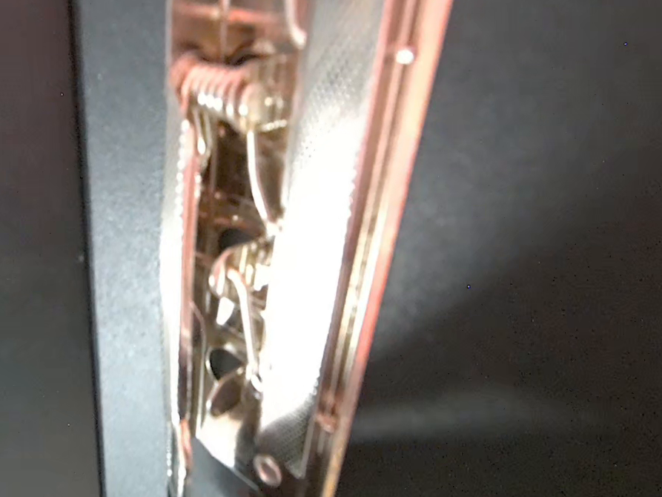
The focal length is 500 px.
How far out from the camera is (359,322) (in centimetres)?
7.6

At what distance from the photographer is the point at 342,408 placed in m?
0.082

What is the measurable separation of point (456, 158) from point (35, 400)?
0.090 metres

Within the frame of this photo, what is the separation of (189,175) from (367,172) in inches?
1.27

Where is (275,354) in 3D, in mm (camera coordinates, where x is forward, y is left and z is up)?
(86, 10, -17)

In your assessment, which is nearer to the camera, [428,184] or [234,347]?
[428,184]

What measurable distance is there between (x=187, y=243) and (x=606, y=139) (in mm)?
62

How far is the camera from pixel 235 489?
0.316 feet

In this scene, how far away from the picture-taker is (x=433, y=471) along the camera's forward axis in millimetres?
77

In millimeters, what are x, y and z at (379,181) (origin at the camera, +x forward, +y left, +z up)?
(69, -6, 8)

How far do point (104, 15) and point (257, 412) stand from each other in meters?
0.069

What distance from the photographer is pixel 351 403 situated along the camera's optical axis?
0.081m

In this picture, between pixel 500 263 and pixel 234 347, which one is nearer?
pixel 500 263

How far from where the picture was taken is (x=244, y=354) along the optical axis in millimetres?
90

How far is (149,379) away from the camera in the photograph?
10.6cm

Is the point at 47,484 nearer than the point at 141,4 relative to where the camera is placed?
No

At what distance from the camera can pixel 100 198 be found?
8.5cm

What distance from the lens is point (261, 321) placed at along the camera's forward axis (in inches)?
3.42

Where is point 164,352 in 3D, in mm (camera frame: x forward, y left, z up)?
(101, 36, -21)

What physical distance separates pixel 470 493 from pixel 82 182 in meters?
0.076

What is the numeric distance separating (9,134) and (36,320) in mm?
35
